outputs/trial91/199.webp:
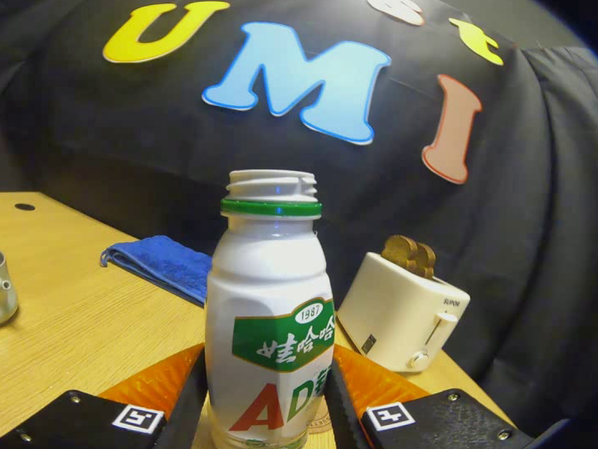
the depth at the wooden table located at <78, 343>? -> It's roughly 0.170 m from the lens.
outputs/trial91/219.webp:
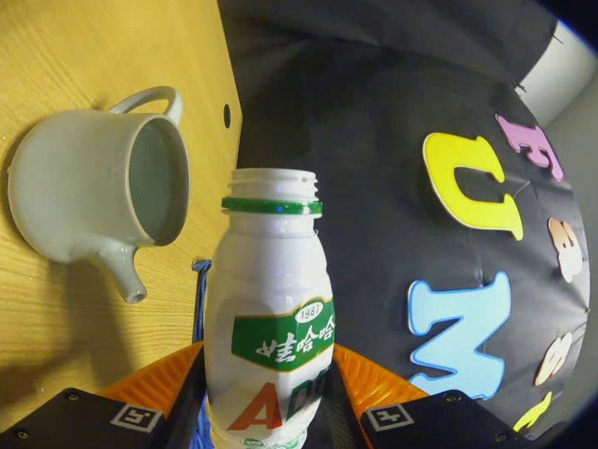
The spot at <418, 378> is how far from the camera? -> Maybe 0.366 m.
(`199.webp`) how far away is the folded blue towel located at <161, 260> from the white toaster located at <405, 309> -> It comes to 0.400 m.
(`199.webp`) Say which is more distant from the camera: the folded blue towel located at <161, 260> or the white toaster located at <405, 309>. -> The folded blue towel, I'd say.
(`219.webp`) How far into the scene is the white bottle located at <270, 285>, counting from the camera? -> Depth: 0.081 m.
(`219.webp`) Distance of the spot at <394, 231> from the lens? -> Looks like 0.476 m.
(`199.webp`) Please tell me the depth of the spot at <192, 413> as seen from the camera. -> 0.077 m from the camera.
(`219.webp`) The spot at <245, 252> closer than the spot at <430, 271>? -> yes
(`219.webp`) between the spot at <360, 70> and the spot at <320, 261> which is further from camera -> The spot at <360, 70>, by depth.
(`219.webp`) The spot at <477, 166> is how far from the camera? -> The spot at <477, 166> sits about 0.548 m away.
